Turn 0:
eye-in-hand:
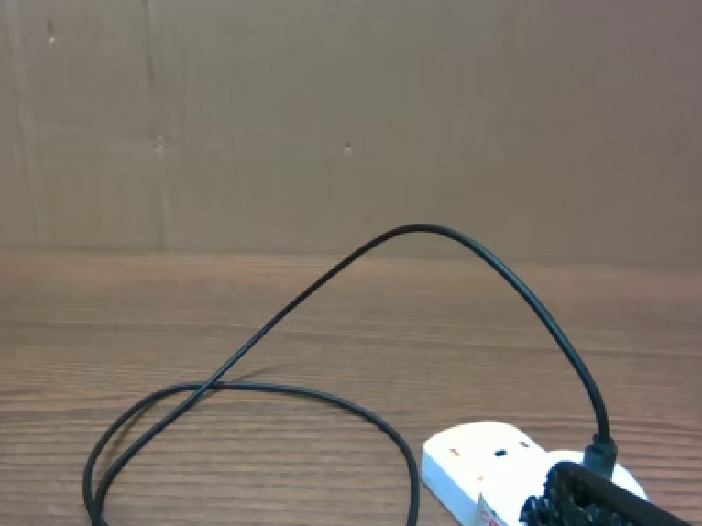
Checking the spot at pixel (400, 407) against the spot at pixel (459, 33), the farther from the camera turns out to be the spot at pixel (459, 33).
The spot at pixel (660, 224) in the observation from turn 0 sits 25.1 in from the camera.
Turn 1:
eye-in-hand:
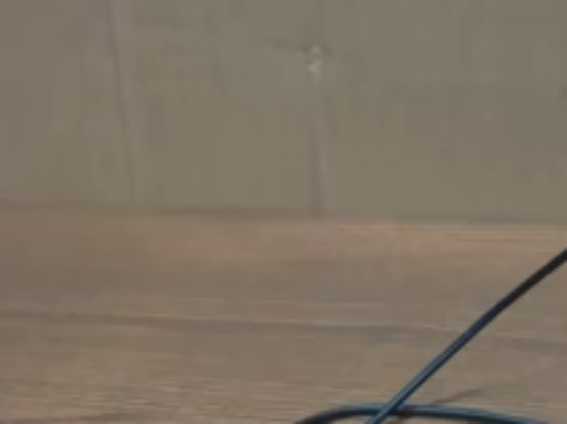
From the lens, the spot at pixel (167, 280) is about 22.9 in away.
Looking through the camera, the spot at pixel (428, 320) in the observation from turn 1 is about 19.7 in away.
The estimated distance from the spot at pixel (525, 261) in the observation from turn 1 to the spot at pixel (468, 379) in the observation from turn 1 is 5.7 in.
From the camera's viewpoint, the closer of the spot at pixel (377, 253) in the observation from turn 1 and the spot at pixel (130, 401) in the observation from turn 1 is the spot at pixel (130, 401) in the observation from turn 1.
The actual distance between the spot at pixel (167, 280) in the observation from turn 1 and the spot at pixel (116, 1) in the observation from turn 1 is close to 8.2 in.
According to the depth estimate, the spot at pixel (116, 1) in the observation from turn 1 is 25.5 in from the camera.
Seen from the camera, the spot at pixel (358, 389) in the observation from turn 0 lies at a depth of 16.8 in.
